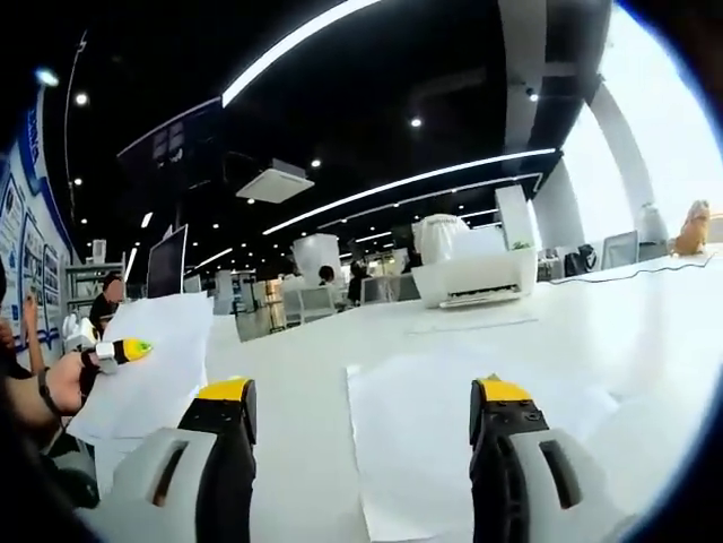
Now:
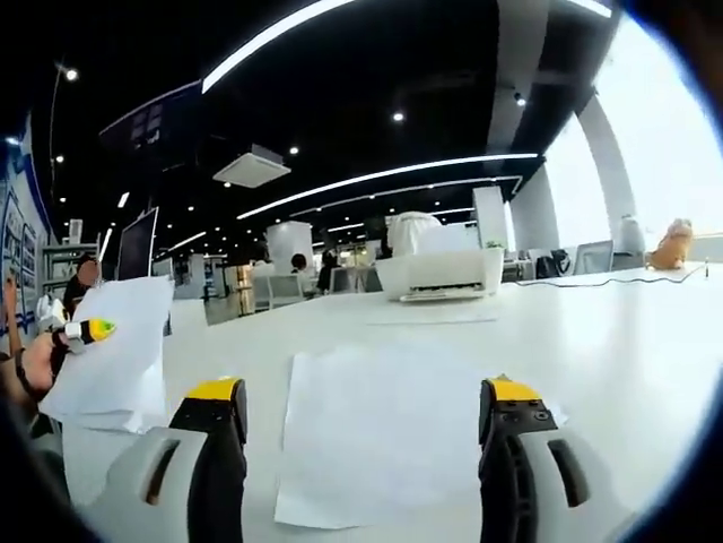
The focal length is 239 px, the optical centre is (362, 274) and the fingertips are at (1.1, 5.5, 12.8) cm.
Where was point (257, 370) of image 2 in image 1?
[305, 385]
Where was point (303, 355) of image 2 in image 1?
[355, 368]
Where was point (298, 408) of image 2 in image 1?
[363, 425]
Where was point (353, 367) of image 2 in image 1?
[408, 376]
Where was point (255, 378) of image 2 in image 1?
[304, 393]
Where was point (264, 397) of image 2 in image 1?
[320, 414]
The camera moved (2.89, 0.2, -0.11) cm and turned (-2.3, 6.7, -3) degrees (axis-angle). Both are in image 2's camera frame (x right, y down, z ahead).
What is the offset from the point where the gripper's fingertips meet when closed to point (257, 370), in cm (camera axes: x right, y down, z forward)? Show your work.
Same point in image 1: (305, 385)
Lens distortion: too large to triangulate
Depth by eye ≈ 28.4 cm
Right of the camera ≈ -14.3 cm
Down from the camera ≈ 13.0 cm
From the fingertips = (right, down, depth) - fingertips = (-14.3, 13.0, 28.4) - (1.1, 5.5, 12.8) = (-15.4, 7.5, 15.6) cm
Is that point where the fingertips would close? no
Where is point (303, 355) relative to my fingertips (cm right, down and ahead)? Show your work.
Same point in image 1: (355, 368)
Lens distortion: too large to triangulate
Depth by eye ≈ 34.2 cm
Right of the camera ≈ -9.0 cm
Down from the camera ≈ 12.3 cm
From the fingertips = (right, down, depth) - fingertips = (-9.0, 12.3, 34.2) - (1.1, 5.5, 12.8) = (-10.1, 6.8, 21.4) cm
Is that point where the fingertips would close? no
